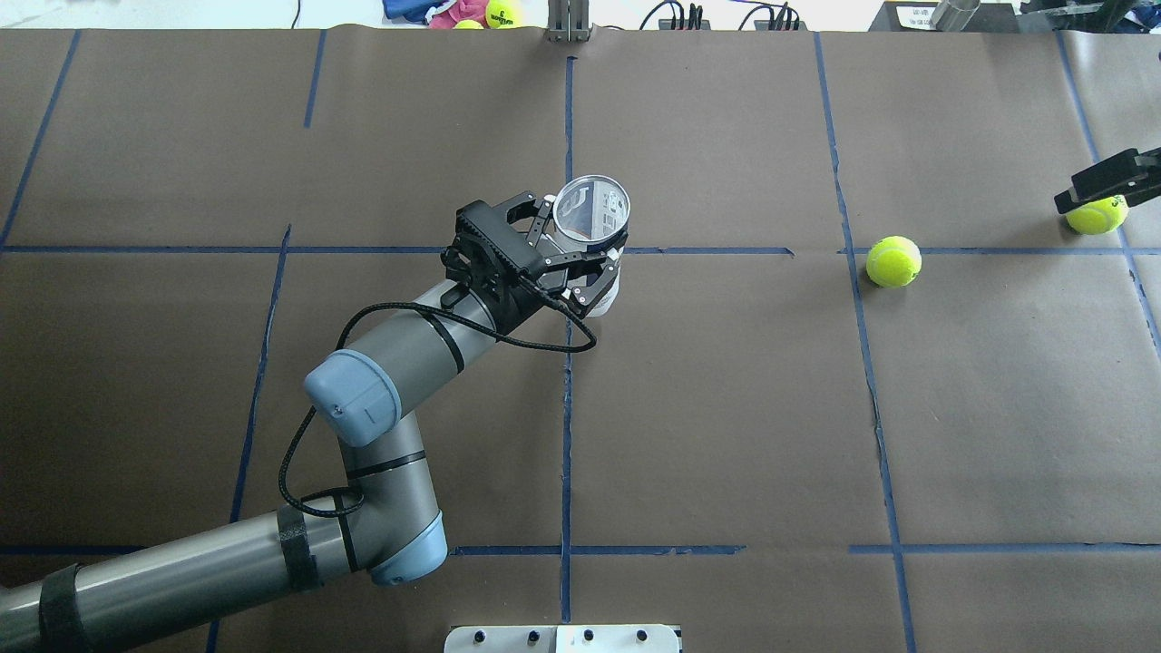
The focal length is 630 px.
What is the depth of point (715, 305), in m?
0.867
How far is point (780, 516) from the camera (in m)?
0.770
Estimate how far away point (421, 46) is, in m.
1.023
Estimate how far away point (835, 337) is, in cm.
85.5
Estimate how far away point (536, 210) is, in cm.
64.3
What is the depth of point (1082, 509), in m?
0.784
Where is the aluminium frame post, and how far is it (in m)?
(568, 20), 0.991 m
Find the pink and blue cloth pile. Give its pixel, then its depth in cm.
(432, 14), 115.8 cm
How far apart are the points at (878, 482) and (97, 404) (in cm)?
99.8
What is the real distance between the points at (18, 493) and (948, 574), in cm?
111.8
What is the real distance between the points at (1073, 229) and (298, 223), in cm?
110.5
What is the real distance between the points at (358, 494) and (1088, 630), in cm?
82.8
